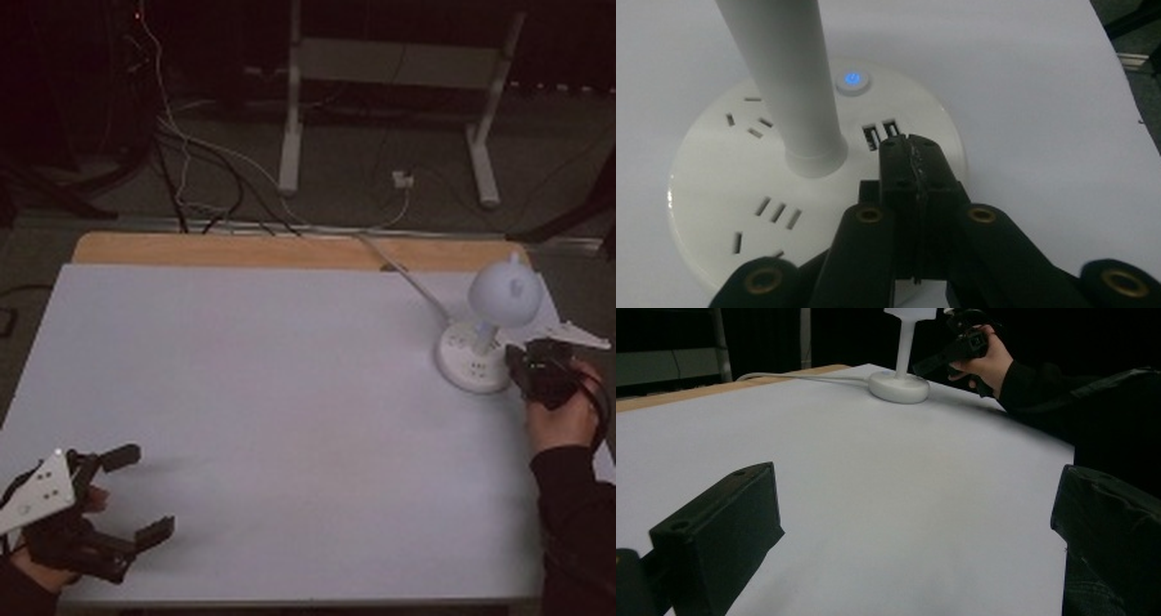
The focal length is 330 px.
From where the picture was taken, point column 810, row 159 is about 4.6 inches away.
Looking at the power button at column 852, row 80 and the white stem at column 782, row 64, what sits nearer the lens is the white stem.
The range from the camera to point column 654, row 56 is 8.0 inches.
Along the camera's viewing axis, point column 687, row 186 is 4.7 inches out.
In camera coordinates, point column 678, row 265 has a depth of 5.2 inches.
